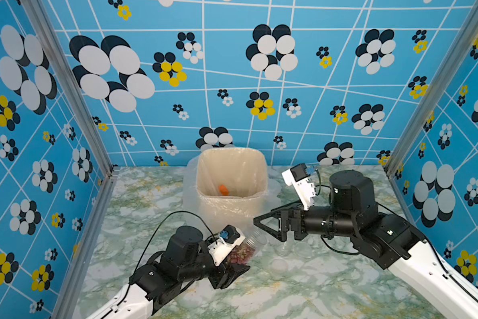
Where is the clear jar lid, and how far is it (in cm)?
(278, 264), 96.0 cm
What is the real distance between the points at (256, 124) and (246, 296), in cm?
61.4
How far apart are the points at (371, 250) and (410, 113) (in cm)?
80.8
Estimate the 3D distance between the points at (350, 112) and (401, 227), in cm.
69.5
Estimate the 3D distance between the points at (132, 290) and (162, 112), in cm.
71.4
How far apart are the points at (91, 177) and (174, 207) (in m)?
0.35
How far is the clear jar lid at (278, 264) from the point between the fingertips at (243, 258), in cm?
24.9
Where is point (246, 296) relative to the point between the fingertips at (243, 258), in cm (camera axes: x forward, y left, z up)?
14.2, -1.6, -14.5
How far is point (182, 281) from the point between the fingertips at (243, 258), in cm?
20.5
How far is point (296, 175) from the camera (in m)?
0.59
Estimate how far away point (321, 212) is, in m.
0.57
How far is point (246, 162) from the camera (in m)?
0.95
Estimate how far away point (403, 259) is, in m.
0.46
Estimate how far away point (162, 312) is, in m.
0.86
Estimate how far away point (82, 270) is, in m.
0.97
